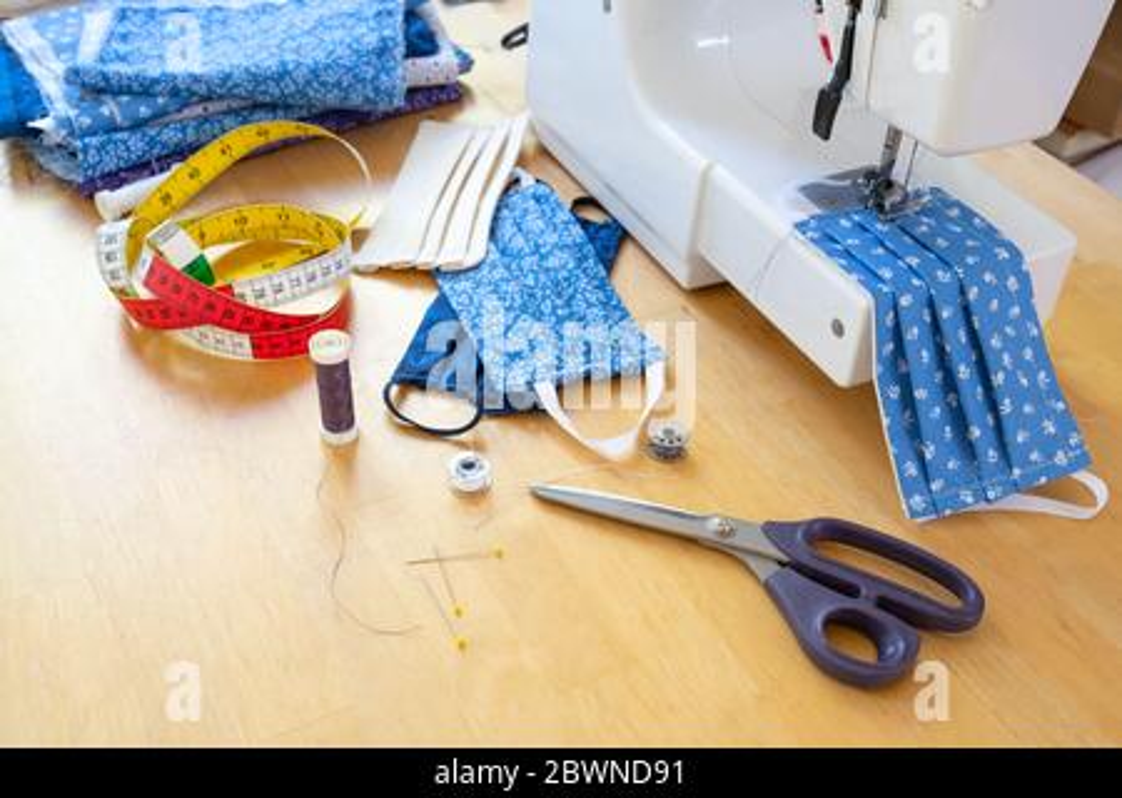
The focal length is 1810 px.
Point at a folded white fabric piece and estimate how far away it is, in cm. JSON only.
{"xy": [445, 198], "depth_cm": 102.5}
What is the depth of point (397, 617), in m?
0.79
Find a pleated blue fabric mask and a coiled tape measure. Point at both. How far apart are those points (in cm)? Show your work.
Pleated blue fabric mask: at (958, 360), depth ≈ 85.3 cm
Coiled tape measure: at (240, 273), depth ≈ 97.9 cm
Gap across the image ≈ 36.4 cm
Depth gap = 97.9 - 85.3 = 12.6 cm
Total distance = √(gap across the image² + depth gap²) = √(36.4² + 12.6²) = 38.5 cm
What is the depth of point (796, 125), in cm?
95.3
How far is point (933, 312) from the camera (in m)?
0.85
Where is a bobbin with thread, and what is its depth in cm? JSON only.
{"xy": [335, 385], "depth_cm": 84.6}
